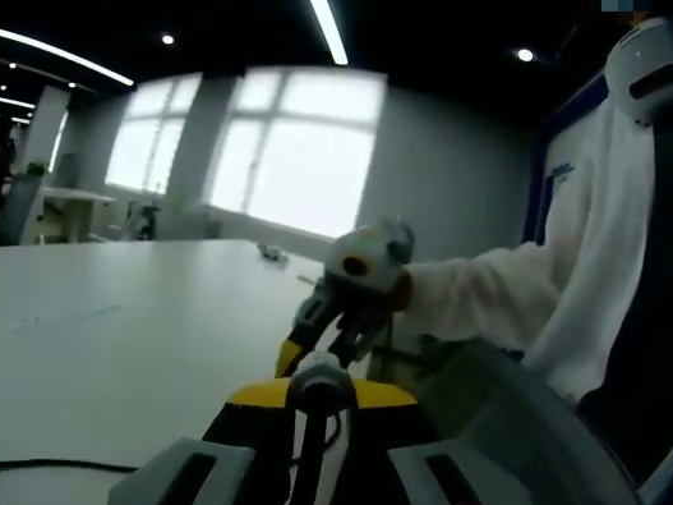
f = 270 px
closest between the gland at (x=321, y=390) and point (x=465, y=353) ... The gland at (x=321, y=390).
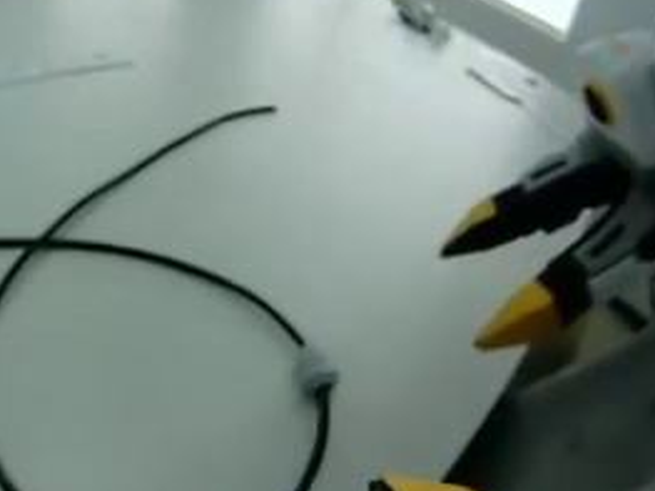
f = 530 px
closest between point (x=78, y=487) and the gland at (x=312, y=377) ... Point (x=78, y=487).
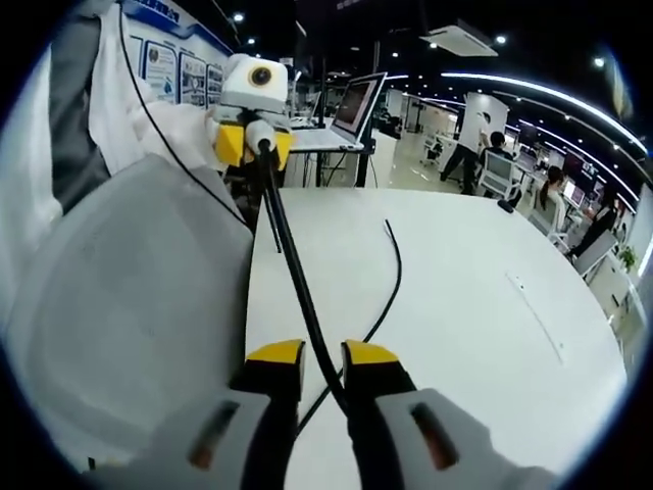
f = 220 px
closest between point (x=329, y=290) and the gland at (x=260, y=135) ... The gland at (x=260, y=135).
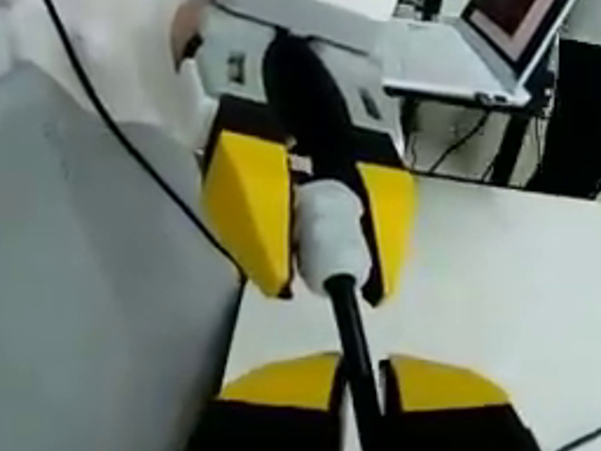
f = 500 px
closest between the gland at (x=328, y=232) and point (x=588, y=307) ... The gland at (x=328, y=232).
